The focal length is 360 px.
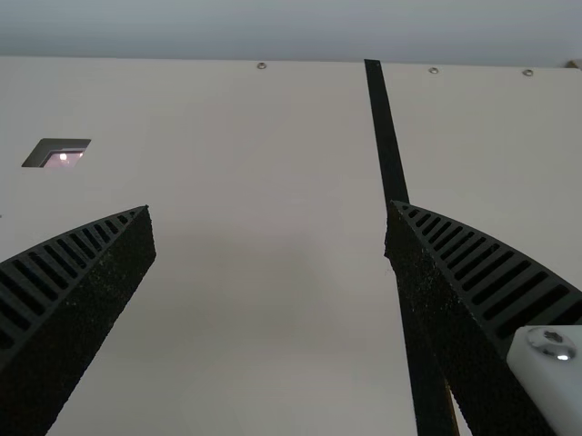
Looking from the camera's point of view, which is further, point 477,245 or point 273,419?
point 273,419

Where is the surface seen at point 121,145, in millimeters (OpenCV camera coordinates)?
(-204, -86, 425)

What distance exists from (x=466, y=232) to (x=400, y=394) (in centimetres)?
19.8

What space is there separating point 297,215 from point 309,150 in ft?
0.32

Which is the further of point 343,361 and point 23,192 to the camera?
point 23,192

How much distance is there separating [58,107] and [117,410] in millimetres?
416

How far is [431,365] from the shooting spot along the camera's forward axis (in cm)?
25.9

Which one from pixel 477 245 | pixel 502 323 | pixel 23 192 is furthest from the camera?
pixel 23 192

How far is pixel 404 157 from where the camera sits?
15.66 inches

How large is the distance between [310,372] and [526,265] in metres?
0.21

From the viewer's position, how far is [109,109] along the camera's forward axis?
1.552 feet

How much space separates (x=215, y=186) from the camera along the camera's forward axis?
1.243 ft

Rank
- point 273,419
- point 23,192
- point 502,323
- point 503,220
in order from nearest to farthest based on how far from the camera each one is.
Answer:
1. point 502,323
2. point 273,419
3. point 503,220
4. point 23,192

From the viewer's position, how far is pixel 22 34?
0.60m

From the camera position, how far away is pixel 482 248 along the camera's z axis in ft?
0.29

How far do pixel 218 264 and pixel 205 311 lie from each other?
0.04m

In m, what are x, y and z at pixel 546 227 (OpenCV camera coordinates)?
(0.243, 0.009, 0.337)

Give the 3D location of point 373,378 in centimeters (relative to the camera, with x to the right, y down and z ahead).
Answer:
(5.9, 11.6, 25.5)

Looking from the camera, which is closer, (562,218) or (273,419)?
(273,419)

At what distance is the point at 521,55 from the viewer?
22.42 inches

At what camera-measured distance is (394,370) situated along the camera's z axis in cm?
25.9

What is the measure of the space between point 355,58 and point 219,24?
22.6 cm

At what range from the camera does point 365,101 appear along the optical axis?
467 millimetres
